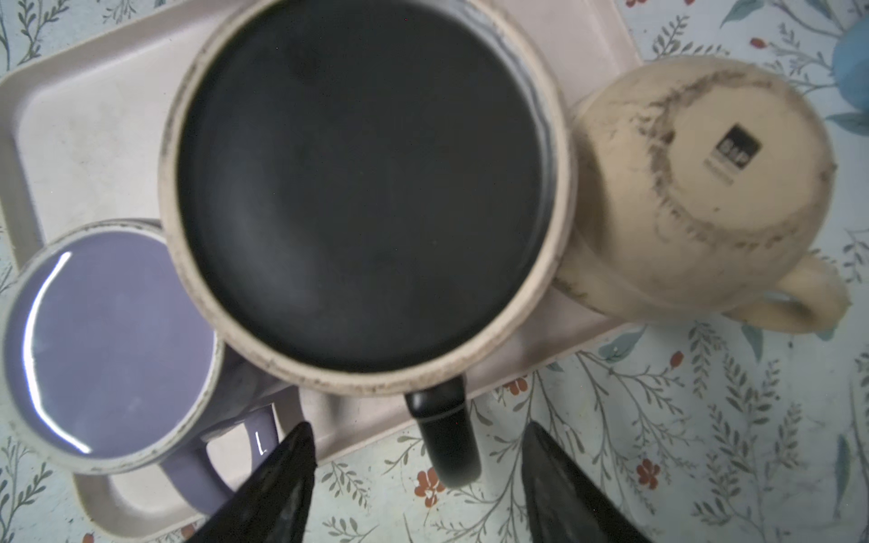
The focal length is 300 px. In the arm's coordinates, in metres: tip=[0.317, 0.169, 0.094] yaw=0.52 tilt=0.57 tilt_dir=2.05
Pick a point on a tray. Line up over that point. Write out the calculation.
Tray: at (86, 102)
Going straight down, the gripper lands at: (423, 440)
Error right in the picture ≈ -0.210 m
Error up in the picture ≈ 0.152 m
Picture right, in the arm's axes = (cos(yaw), sin(yaw)) = (cos(0.52), sin(0.52)) = (0.868, 0.497)
Picture up, in the arm's axes = (-sin(yaw), cos(yaw)) = (-0.497, 0.868)
Move = error right · picture right + error up · picture up = -0.210 · (0.868, 0.497) + 0.152 · (-0.497, 0.868) = (-0.258, 0.028) m
Goal = tip + move = (0.317, 0.169) + (-0.258, 0.028) = (0.059, 0.197) m
Distance to move = √((-0.258)² + 0.028²) = 0.260 m
Lined up already (within 0.02 m)? 0.260 ≥ 0.02, so no
